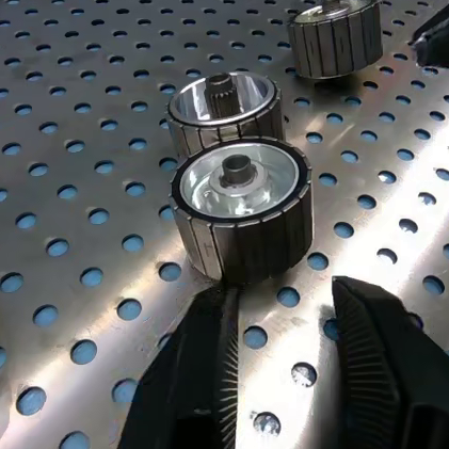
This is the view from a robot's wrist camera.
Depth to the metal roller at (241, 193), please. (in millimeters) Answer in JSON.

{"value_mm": 109}

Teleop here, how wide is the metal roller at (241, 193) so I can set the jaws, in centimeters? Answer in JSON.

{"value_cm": 3.5}

